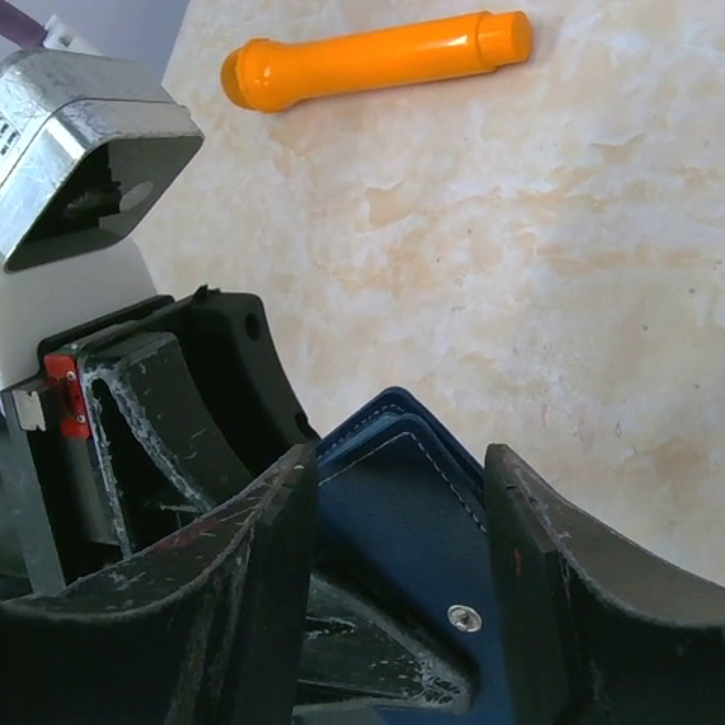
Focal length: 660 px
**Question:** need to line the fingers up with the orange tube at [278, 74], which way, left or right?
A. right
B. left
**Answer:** B

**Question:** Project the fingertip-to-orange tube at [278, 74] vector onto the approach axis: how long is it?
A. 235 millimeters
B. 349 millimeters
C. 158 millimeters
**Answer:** B

